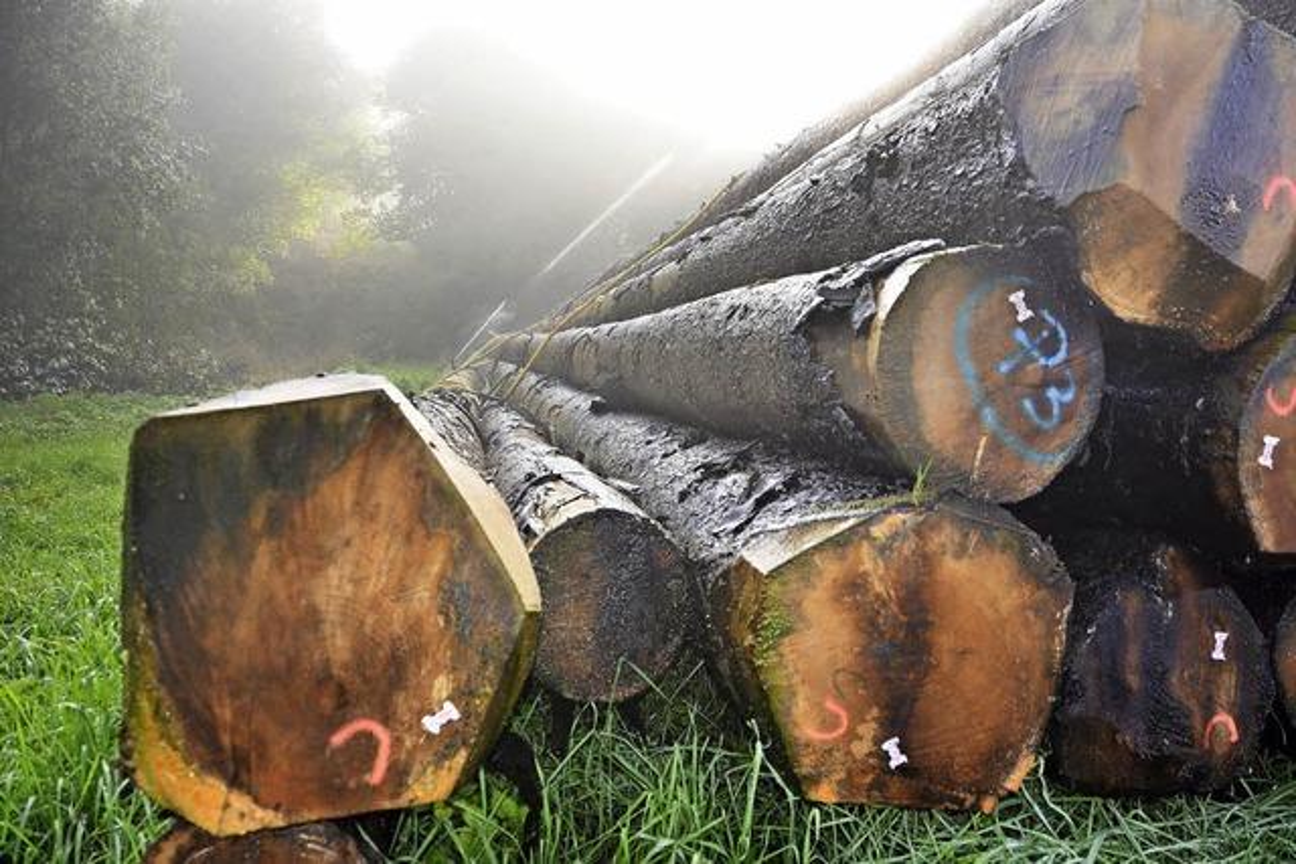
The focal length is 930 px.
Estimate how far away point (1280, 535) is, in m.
1.835
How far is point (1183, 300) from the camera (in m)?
1.744
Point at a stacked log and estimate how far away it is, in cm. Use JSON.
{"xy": [871, 365], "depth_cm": 163.0}
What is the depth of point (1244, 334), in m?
1.799
